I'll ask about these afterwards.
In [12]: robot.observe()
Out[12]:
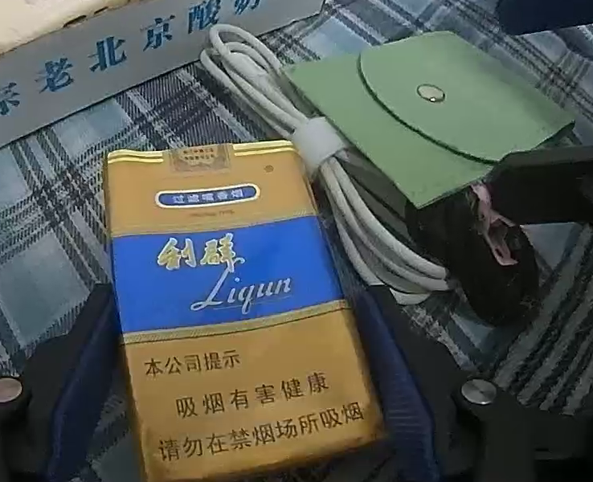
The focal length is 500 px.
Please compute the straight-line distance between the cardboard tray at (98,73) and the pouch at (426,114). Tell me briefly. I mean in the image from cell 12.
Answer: Estimated: 10.6 centimeters.
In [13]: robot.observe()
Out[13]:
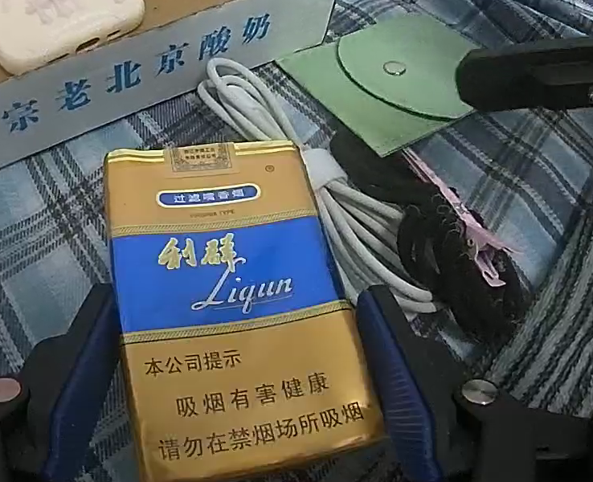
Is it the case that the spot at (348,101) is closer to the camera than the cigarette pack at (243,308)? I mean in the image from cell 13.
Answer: No
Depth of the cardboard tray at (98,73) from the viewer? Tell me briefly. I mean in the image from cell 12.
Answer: 14.4 centimeters or so.
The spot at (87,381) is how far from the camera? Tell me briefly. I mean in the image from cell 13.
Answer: Close to 8.2 centimeters.
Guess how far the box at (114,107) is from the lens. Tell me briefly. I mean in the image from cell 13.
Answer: Somewhere near 16.1 centimeters.
